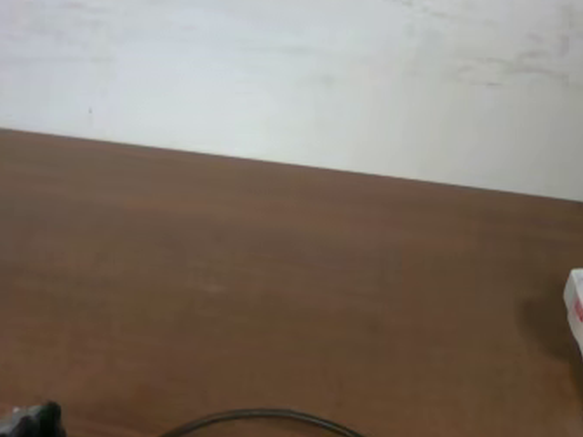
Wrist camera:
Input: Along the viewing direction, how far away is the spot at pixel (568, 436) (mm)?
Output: about 308 millimetres
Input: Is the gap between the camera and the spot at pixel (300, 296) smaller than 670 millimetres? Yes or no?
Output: yes
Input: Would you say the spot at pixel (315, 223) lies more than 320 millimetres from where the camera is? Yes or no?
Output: yes
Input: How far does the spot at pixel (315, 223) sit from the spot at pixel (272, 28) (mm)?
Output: about 208 millimetres
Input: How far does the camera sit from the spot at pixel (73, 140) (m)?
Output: about 0.679 metres
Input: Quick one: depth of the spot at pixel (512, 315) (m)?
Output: about 0.407 metres
